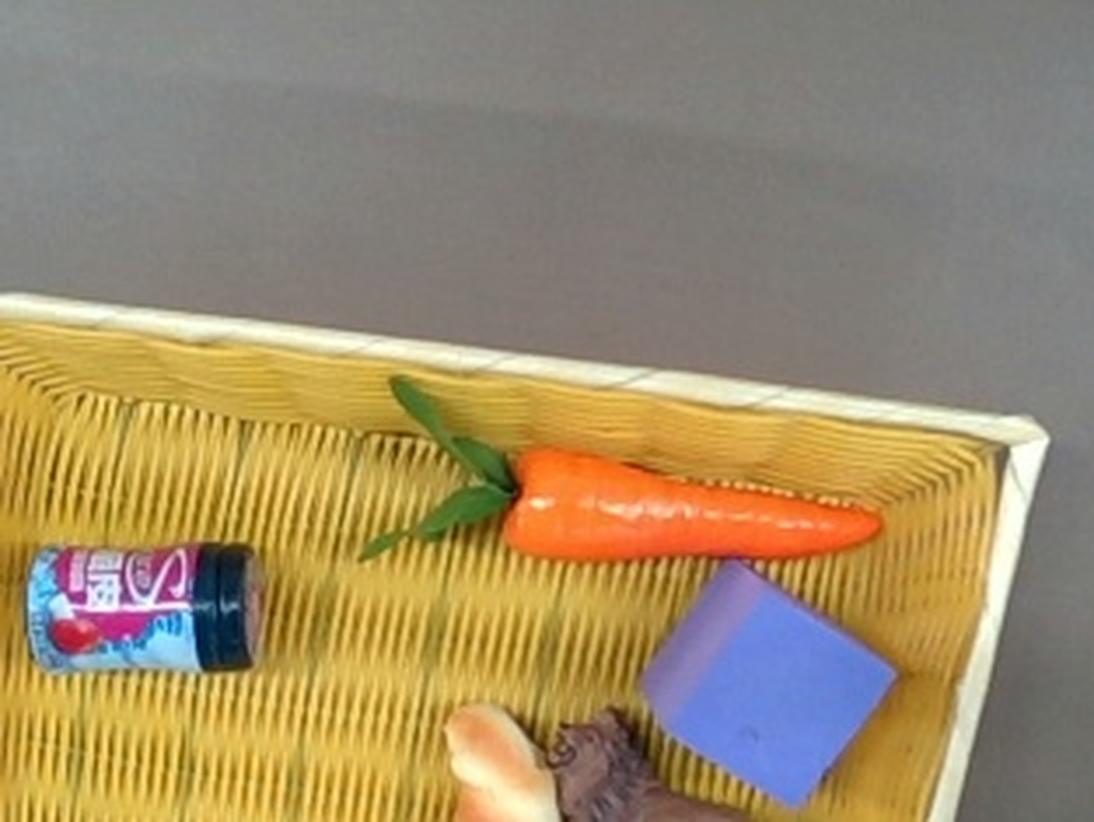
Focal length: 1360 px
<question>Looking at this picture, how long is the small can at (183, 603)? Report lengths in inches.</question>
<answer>Best guess, 3.2in.</answer>
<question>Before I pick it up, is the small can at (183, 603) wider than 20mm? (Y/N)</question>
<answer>Y</answer>
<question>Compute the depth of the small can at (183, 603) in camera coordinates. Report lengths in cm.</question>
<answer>Roughly 48.0cm.</answer>
